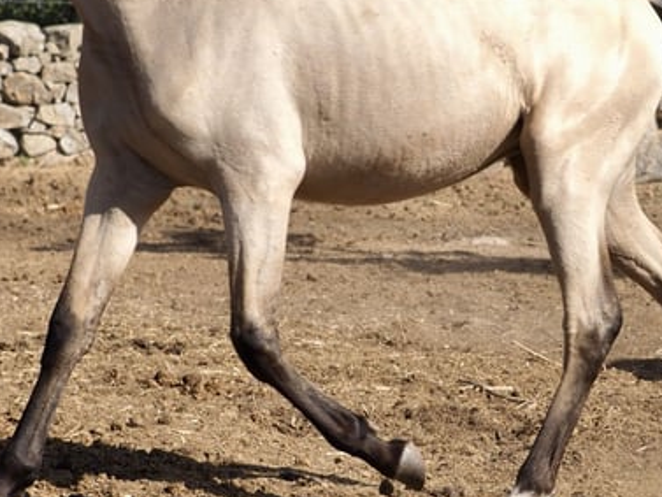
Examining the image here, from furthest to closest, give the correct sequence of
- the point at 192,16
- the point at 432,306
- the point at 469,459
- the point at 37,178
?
the point at 37,178 → the point at 432,306 → the point at 469,459 → the point at 192,16

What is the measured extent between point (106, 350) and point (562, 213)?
112 inches

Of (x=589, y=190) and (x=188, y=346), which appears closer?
(x=589, y=190)

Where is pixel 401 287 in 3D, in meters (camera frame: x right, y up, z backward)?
(0.41, -0.23, -9.24)

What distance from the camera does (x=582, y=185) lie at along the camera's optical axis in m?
4.95

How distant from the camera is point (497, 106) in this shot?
16.2 ft

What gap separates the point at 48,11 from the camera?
669 inches

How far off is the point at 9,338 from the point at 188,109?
2.97 m

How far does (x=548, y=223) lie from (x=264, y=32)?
1091 mm

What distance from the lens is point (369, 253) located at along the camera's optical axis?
35.0ft

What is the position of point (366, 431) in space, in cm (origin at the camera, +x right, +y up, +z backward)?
(11, -57, -491)

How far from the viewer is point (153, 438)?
5.77m

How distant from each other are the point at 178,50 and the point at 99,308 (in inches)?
34.6

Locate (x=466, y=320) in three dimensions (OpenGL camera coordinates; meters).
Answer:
(0.71, -0.38, -8.27)

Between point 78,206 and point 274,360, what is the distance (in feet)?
25.7

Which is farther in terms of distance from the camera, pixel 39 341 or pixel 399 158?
pixel 39 341

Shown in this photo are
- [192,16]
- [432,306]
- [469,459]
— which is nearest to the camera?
[192,16]

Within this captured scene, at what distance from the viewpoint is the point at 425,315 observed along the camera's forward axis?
8404 millimetres

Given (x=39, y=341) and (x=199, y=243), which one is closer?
(x=39, y=341)

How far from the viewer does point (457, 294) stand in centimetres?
904

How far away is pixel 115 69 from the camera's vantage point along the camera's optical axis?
4797 millimetres

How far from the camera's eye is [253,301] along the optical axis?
15.4 feet

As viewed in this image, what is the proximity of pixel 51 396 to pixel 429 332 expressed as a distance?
10.8 ft
